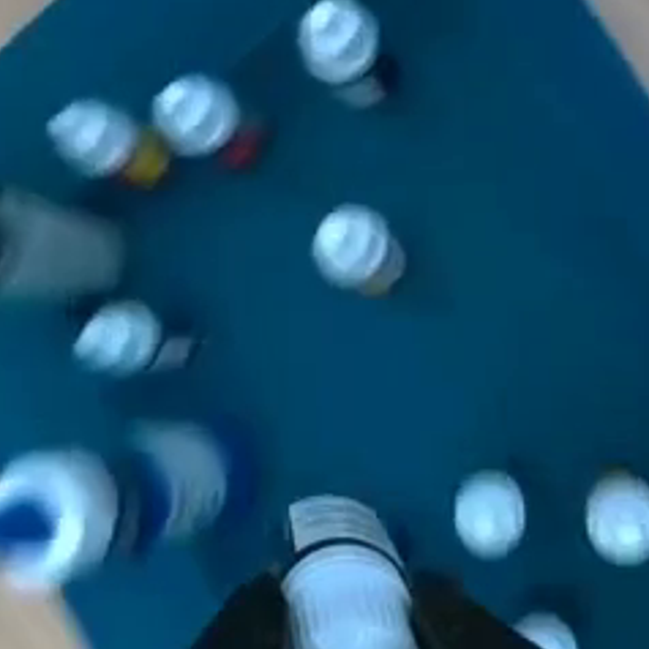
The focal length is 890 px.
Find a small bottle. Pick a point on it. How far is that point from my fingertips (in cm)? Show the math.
Where the fingertips would meet: pixel (334, 605), depth ~ 11.0 cm
Small bottle: pixel (102, 143), depth ~ 27.0 cm
Forward = object depth - fingertip depth = 27.0 - 11.0 = 16.0 cm
Right of the fingertips ~ -5.6 cm
Down from the fingertips ~ -11.3 cm
Total distance = sqrt(forward**2 + right**2 + down**2) = sqrt(16.0**2 + (-5.6)**2 + (-11.3)**2) = 20.4 cm
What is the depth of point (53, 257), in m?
0.261
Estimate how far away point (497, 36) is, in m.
0.253
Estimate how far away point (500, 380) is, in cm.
26.1
